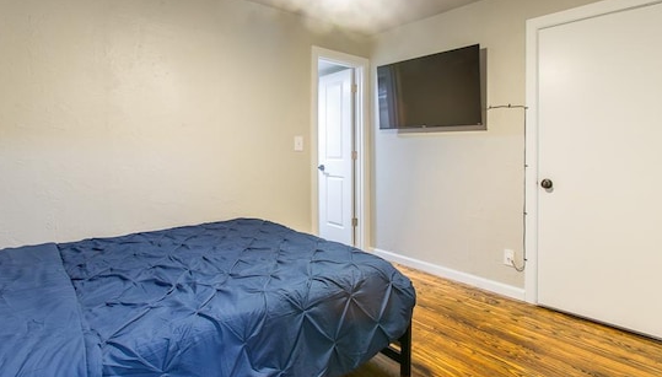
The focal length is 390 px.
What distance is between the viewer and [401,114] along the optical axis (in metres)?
3.59

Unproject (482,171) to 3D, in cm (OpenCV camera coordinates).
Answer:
(121, -14, 310)

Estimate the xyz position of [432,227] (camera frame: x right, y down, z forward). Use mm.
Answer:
(924, 356, 3518)

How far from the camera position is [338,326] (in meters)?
1.56

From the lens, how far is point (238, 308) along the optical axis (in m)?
1.34

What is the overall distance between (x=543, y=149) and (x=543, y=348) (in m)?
1.33

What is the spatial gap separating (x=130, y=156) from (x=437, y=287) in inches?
97.5

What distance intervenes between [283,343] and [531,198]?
7.21 feet

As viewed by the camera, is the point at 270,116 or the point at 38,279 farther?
the point at 270,116

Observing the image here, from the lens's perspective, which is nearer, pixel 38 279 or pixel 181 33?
pixel 38 279

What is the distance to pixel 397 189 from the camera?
151 inches

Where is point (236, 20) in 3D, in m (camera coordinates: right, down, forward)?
(-0.73, -1.30, 3.12)

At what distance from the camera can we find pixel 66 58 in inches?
95.2

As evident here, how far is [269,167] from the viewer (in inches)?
132

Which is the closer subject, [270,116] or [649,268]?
[649,268]

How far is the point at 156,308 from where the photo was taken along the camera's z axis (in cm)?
134

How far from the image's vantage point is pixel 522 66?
9.23ft

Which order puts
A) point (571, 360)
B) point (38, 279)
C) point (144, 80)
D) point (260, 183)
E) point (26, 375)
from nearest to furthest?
point (26, 375), point (38, 279), point (571, 360), point (144, 80), point (260, 183)

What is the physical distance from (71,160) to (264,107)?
55.5 inches

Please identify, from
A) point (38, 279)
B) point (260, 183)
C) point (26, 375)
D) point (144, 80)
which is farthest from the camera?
point (260, 183)

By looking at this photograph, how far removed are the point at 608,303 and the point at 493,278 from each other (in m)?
0.80

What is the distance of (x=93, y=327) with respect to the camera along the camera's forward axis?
3.96ft

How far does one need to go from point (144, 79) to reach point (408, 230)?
2507 mm
